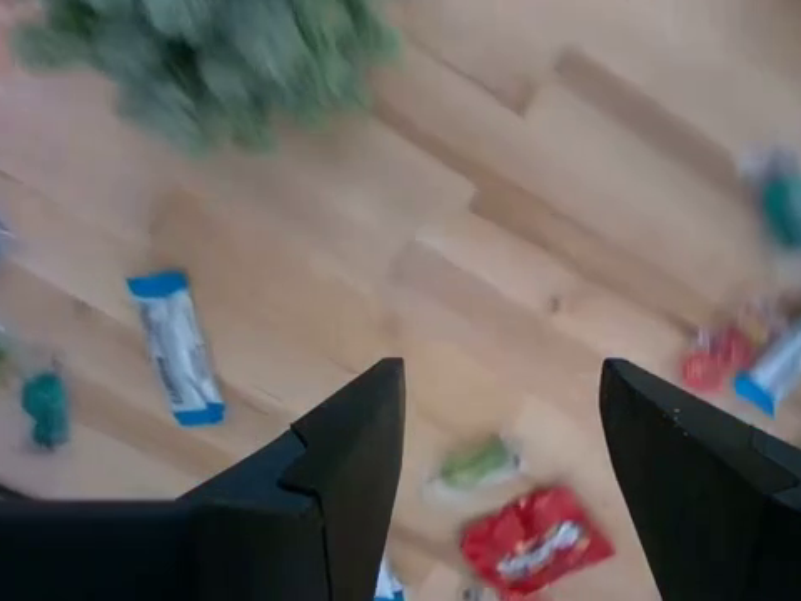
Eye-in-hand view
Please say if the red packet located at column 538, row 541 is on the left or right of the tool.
right
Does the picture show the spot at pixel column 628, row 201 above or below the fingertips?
above
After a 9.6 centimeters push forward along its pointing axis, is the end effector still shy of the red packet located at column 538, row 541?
yes
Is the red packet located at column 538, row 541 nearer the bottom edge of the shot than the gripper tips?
yes
